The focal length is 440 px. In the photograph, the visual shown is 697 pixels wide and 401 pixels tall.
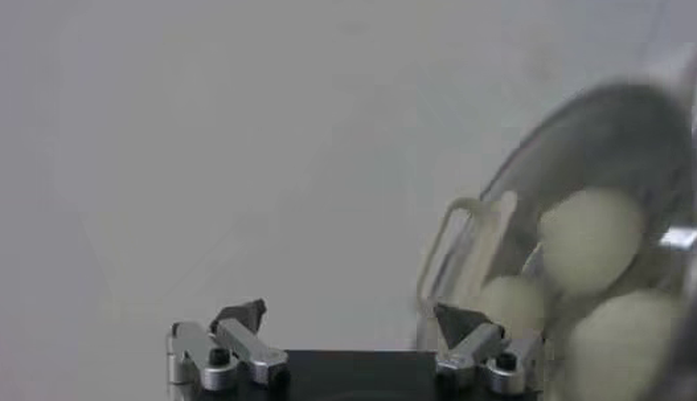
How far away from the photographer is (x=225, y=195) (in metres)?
0.611

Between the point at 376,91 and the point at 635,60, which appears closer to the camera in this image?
the point at 376,91

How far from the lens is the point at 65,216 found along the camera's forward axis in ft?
1.913

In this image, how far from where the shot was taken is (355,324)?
0.614 m

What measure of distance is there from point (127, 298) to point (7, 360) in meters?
0.173

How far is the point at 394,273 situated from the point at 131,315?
0.370 m

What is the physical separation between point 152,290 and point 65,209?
16.4 cm

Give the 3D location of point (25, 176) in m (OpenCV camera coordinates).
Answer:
(-0.446, -0.033, 0.581)

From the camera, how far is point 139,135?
60.2 cm

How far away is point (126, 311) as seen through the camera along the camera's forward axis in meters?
0.581

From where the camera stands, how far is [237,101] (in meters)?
0.619

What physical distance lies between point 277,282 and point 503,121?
405 mm

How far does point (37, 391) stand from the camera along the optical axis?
21.95 inches

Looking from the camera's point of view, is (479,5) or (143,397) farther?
(479,5)

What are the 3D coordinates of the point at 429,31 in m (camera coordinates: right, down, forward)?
(0.119, -0.250, 0.646)

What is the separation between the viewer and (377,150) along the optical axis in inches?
25.04

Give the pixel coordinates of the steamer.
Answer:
[531, 170]
